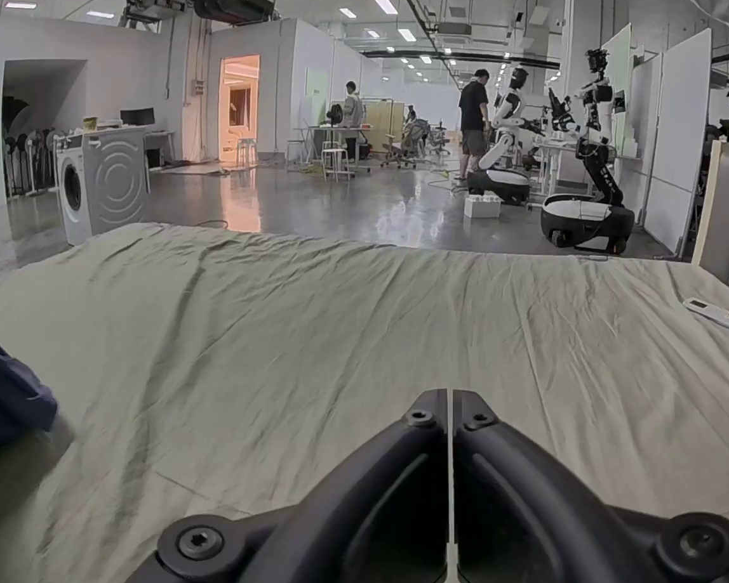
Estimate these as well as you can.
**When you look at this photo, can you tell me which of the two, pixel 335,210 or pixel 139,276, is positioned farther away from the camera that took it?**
For pixel 335,210 versus pixel 139,276, the deeper object is pixel 335,210.

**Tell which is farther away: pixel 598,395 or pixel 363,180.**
From the camera's viewpoint, the farther of pixel 598,395 and pixel 363,180 is pixel 363,180.

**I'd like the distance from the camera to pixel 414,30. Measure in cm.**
Pixel 414,30 has a depth from the camera of 612.7 cm.

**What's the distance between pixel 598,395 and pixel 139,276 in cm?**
Between pixel 598,395 and pixel 139,276, the distance is 92.9 cm.

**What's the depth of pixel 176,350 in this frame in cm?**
The depth of pixel 176,350 is 52.1 cm.

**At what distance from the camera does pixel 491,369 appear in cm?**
From the lens, pixel 491,369 is about 47.3 cm away.

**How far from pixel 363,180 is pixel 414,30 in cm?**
The distance separating pixel 414,30 and pixel 363,180 is roughly 399.1 cm.

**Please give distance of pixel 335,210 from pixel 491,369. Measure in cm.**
The distance from pixel 335,210 to pixel 491,369 is 326.6 cm.

